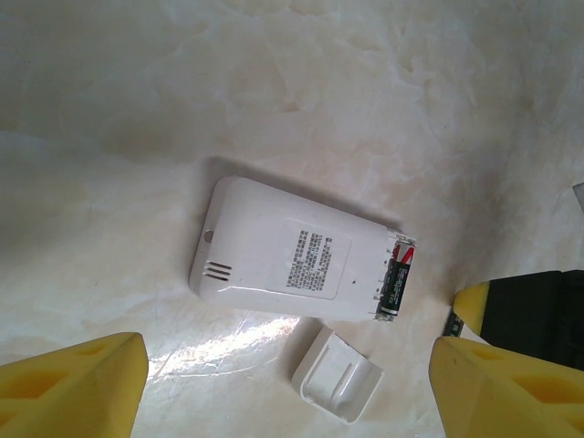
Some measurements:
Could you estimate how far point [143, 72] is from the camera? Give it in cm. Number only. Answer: 13.1
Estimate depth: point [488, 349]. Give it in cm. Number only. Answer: 8.2
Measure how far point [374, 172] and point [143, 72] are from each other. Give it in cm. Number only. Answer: 12.7
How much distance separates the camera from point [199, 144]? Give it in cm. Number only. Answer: 14.6
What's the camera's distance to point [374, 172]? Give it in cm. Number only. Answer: 20.2
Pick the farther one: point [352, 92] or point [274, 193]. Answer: point [352, 92]
